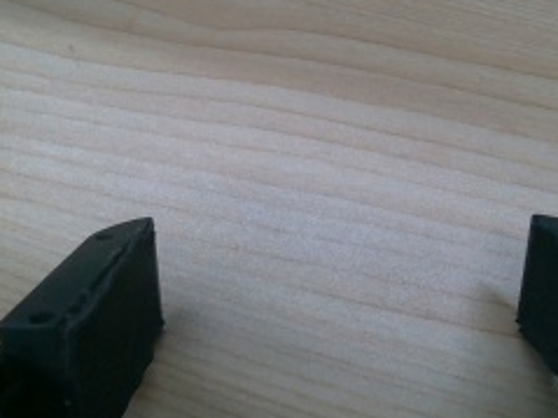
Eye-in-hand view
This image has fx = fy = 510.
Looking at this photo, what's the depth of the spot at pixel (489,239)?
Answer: approximately 11.2 centimeters
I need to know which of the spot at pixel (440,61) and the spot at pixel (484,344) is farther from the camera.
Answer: the spot at pixel (440,61)
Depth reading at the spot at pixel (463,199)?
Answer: approximately 11.7 centimeters
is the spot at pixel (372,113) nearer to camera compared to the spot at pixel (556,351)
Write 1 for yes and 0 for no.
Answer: 0
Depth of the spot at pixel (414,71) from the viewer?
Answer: approximately 13.7 centimeters
